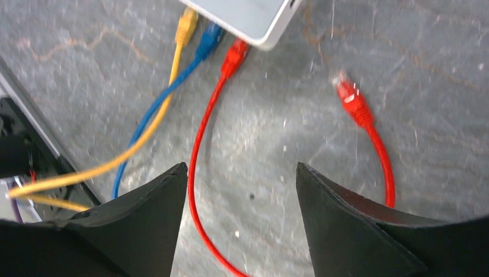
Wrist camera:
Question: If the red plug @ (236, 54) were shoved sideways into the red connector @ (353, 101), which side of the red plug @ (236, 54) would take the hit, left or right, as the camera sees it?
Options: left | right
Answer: right

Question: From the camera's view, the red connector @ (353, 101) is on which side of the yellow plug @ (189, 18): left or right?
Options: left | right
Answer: right

